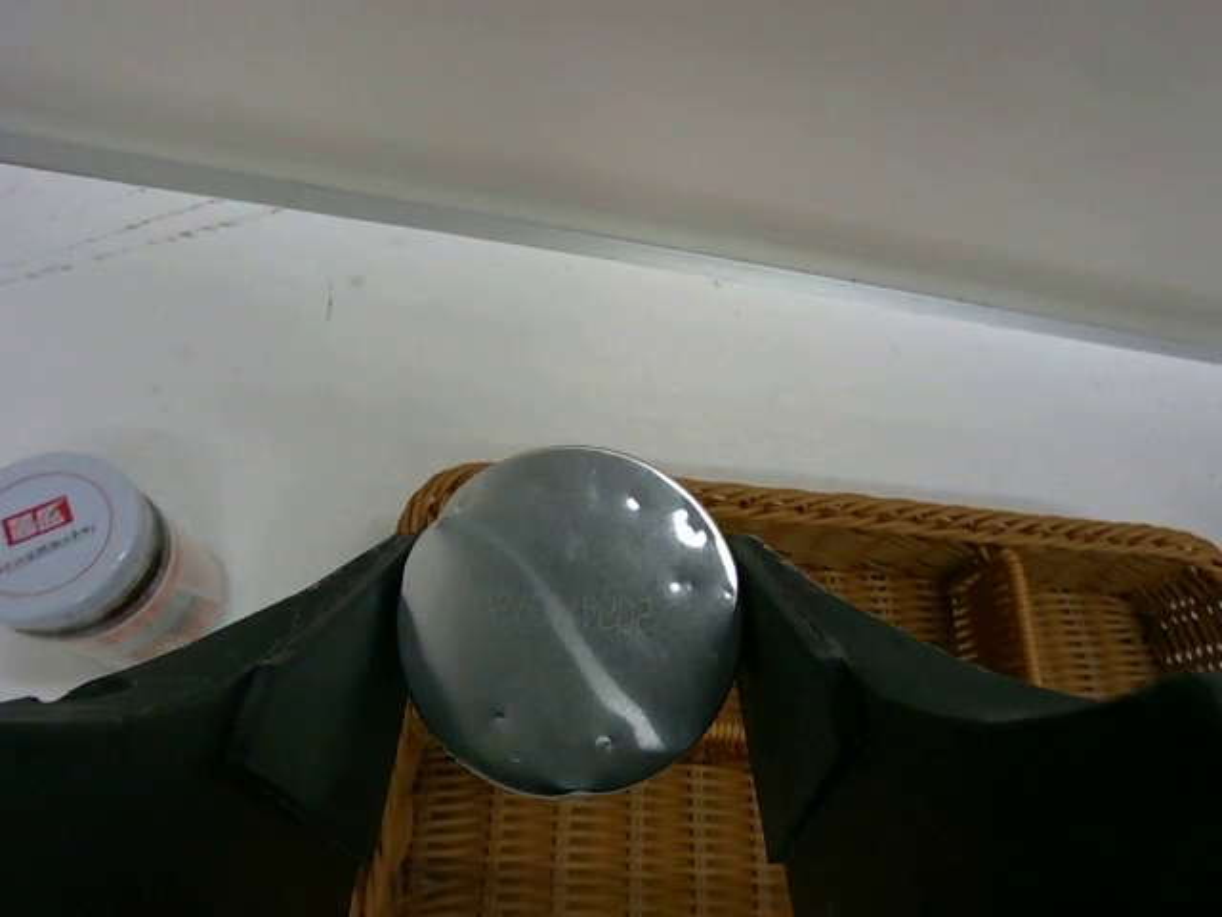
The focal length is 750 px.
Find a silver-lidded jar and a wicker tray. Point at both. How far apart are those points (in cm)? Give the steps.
Silver-lidded jar: at (569, 629), depth ≈ 11.6 cm
Wicker tray: at (1072, 606), depth ≈ 38.4 cm
Offset in the image plane ≈ 25.6 cm
Depth offset = 38.4 − 11.6 = 26.8 cm
Distance = √(offset in the image plane² + depth offset²) = √(25.6² + 26.8²) = 37.1 cm
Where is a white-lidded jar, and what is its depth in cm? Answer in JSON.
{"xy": [104, 577], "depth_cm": 24.8}
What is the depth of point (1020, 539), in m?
0.339
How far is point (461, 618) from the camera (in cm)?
11.7
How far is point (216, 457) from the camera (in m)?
0.368
